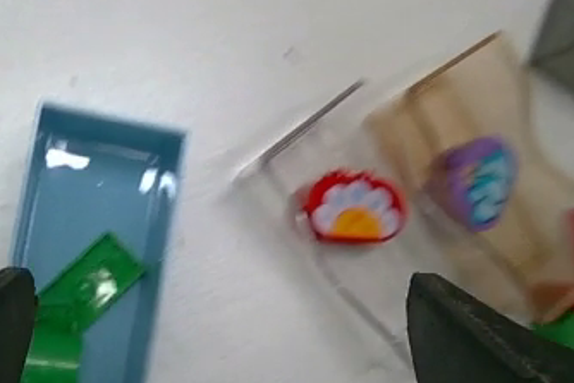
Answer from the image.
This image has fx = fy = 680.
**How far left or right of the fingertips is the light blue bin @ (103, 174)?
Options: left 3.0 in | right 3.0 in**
left 3.0 in

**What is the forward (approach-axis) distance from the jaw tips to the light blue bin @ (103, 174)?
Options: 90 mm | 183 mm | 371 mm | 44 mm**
183 mm

